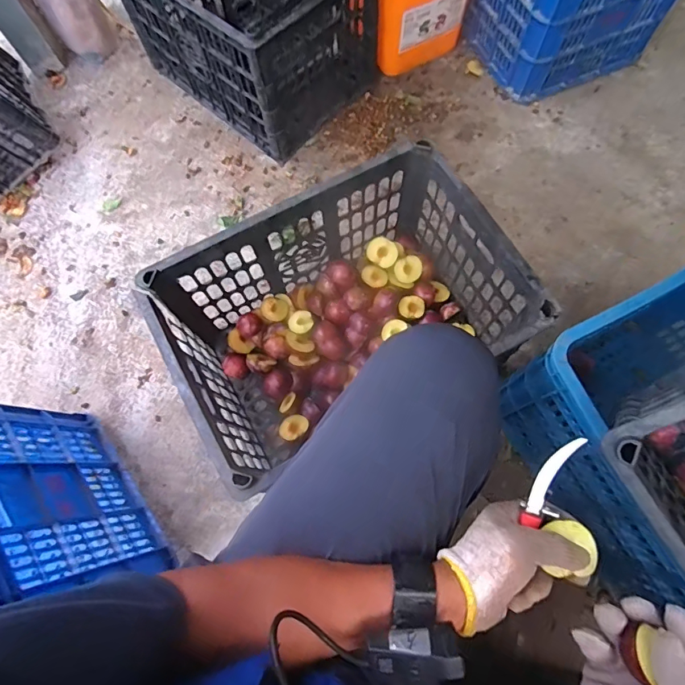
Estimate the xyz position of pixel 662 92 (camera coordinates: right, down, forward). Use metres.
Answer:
(0.748, -0.584, 1.031)

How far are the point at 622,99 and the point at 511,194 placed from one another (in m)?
0.378

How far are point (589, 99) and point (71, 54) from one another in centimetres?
126.4

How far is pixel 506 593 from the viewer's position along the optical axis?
37.4 cm

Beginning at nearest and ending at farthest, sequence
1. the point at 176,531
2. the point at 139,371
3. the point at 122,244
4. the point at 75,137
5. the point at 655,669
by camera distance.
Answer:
the point at 655,669 < the point at 176,531 < the point at 139,371 < the point at 122,244 < the point at 75,137

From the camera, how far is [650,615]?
1.202ft

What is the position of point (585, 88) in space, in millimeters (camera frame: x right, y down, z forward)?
(577, -604, 1049)

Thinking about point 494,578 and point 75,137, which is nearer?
point 494,578

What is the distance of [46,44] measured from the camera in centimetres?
104.8

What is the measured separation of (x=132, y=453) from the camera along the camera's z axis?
817mm

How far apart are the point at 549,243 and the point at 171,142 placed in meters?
0.888

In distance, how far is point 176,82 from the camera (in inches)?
43.30

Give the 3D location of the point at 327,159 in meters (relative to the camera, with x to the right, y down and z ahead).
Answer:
(-0.034, -0.419, 1.009)

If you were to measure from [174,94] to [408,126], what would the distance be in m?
0.578

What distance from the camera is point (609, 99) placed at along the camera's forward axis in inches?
40.80

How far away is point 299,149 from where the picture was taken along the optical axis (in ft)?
3.312

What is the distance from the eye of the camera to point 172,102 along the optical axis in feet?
3.526

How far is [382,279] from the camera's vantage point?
82.9 cm

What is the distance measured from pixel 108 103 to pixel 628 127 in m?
1.234

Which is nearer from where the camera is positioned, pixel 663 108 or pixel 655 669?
pixel 655 669

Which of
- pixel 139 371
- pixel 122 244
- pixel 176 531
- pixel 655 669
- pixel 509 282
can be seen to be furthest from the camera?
pixel 122 244

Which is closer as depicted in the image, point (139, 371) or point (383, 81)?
point (139, 371)

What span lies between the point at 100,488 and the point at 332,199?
58.9 centimetres
